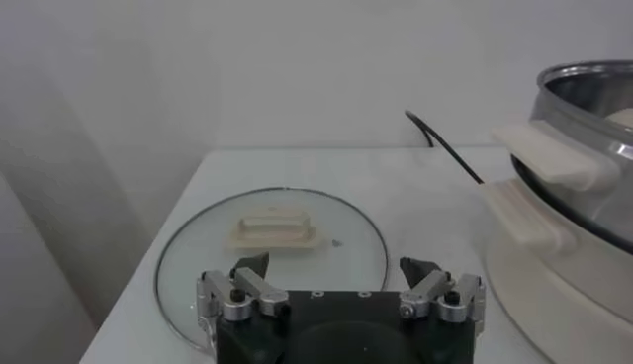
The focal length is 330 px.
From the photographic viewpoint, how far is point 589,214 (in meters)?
0.227

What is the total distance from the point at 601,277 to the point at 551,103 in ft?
0.441

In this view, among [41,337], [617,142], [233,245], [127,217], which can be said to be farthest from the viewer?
[127,217]

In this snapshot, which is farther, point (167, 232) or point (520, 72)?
point (520, 72)

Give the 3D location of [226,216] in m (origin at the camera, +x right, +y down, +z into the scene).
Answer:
(-0.129, 0.046, 0.460)

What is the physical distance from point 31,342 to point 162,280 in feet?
1.356

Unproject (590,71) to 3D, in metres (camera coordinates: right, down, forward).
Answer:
(0.282, -0.115, 0.333)

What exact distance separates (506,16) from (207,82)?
0.515 metres

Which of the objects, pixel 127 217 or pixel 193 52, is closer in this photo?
pixel 193 52

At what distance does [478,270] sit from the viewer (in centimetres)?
39.1

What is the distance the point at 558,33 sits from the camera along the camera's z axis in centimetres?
54.4

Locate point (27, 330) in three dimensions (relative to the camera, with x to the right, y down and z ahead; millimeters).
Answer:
(-498, 252, 553)

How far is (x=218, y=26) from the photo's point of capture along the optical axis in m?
0.524

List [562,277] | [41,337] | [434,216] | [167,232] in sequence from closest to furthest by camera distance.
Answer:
[562,277], [167,232], [434,216], [41,337]

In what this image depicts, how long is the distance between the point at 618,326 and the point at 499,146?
1.634 feet

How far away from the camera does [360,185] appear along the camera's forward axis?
539 mm

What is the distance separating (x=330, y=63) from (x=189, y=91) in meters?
0.256

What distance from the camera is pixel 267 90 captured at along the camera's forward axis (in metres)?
0.583

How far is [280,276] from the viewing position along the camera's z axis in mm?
372

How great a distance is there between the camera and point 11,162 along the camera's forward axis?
632 mm

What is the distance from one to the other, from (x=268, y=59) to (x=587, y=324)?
20.89 inches

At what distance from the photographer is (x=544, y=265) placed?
279mm

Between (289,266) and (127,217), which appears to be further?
(127,217)
